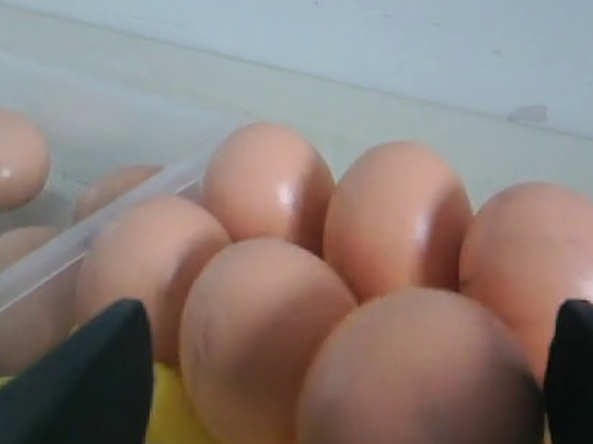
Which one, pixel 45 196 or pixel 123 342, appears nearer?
pixel 123 342

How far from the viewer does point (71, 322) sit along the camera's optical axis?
0.725ft

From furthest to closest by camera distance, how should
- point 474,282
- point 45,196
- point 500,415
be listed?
1. point 45,196
2. point 474,282
3. point 500,415

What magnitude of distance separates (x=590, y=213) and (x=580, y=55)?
0.505 feet

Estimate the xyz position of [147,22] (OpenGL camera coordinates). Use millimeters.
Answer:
(-111, 149, -530)

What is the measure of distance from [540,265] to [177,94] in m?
0.325

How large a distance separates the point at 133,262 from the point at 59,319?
39mm

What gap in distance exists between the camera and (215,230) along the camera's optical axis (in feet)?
0.674

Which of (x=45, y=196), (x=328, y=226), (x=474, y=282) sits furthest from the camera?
(x=45, y=196)

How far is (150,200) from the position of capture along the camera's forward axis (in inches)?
8.42

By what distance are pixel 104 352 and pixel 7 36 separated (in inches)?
22.97

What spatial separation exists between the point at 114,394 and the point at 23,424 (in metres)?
0.024

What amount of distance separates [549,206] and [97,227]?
0.423ft

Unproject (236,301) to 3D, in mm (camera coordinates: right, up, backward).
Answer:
(-14, -18, -167)

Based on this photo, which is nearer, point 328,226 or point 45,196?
point 328,226

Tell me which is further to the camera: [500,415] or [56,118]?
[56,118]

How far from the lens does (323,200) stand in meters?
0.224

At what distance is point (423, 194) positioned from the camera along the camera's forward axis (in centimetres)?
19.1

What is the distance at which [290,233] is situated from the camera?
0.217 meters

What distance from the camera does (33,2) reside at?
2.127 feet

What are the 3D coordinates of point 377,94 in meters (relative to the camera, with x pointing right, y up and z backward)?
(0.045, 0.071, -0.388)

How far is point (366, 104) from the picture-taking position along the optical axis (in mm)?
381

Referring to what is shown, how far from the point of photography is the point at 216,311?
0.168m
